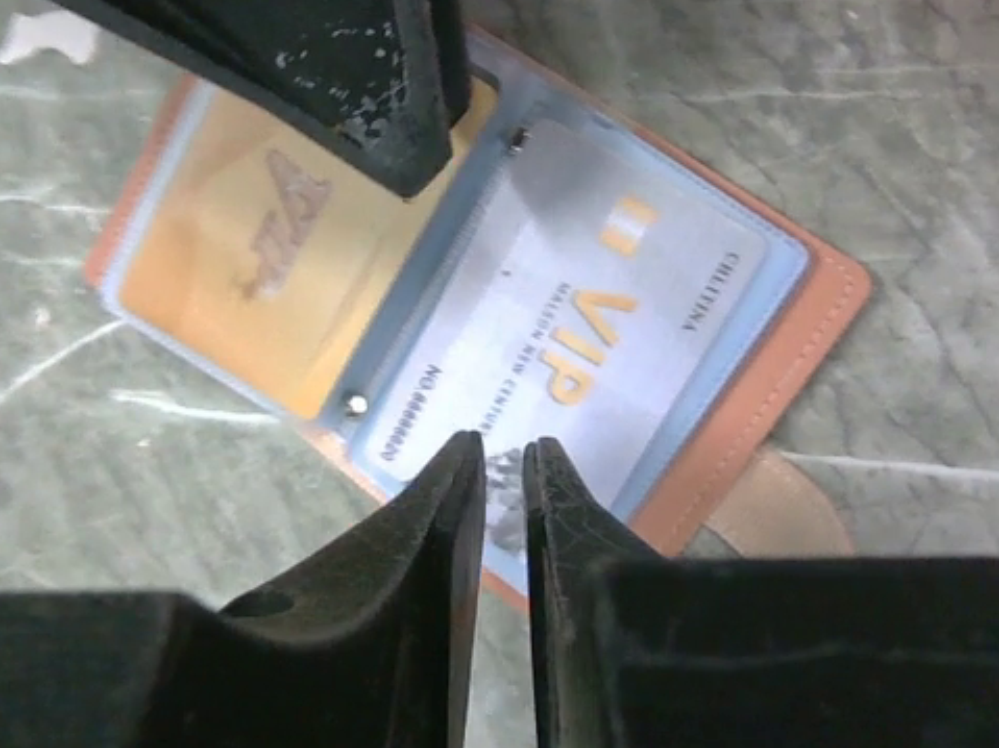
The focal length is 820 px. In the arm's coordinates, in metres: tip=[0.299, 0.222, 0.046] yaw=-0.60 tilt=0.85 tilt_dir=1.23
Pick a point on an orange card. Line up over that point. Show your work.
Orange card: at (265, 240)
Spot straight below the gripper: (554, 422)
Error right in the image ≈ -0.064 m
Error up in the image ≈ 0.039 m
Image right, in the arm's axes = (cos(yaw), sin(yaw)) = (cos(-0.60), sin(-0.60)) = (0.825, -0.565)
Image up, in the arm's axes = (-sin(yaw), cos(yaw)) = (0.565, 0.825)
Move = error right × image right + error up × image up = -0.064 × (0.825, -0.565) + 0.039 × (0.565, 0.825) = (-0.031, 0.068) m
Goal = tip + move = (0.299, 0.222) + (-0.031, 0.068) = (0.268, 0.290) m
Length of the move = √((-0.031)² + 0.068²) = 0.075 m
Lined up before the move (within 0.02 m)? 0.075 ≥ 0.02, so no
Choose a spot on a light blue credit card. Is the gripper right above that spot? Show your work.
Light blue credit card: at (582, 321)
Spot straight below the gripper: (554, 422)
Error right in the image ≈ 0.007 m
Error up in the image ≈ 0.022 m
Image right, in the arm's axes = (cos(yaw), sin(yaw)) = (cos(-0.60), sin(-0.60)) = (0.825, -0.565)
Image up, in the arm's axes = (-sin(yaw), cos(yaw)) = (0.565, 0.825)
Move = error right × image right + error up × image up = 0.007 × (0.825, -0.565) + 0.022 × (0.565, 0.825) = (0.018, 0.014) m
Goal = tip + move = (0.299, 0.222) + (0.018, 0.014) = (0.317, 0.236) m
Length of the move = √(0.018² + 0.014²) = 0.023 m
Lined up (within 0.02 m)? 0.023 ≥ 0.02, so no
